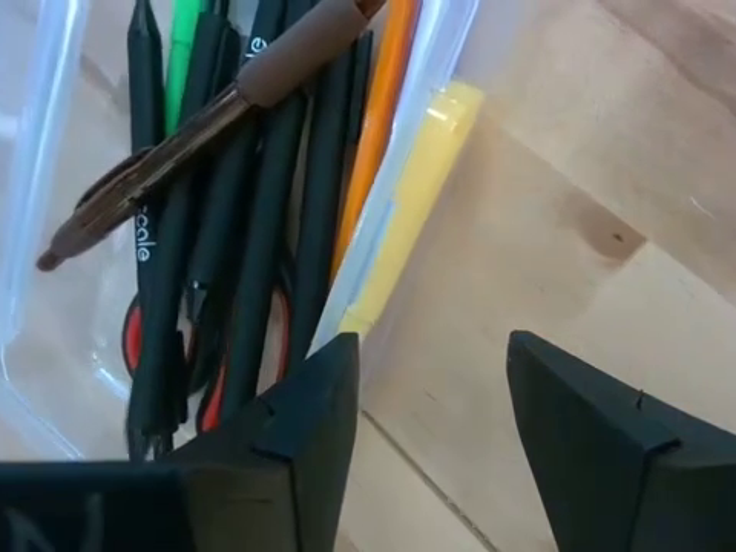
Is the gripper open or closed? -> Open
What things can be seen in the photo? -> A clear plastic container holding black pens, a brown pen, red-and-black handles, and green, orange and yellow items, on a wooden surface with dark gripper fingers in front.
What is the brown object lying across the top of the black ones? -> A pen
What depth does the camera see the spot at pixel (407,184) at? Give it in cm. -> 12.9 cm
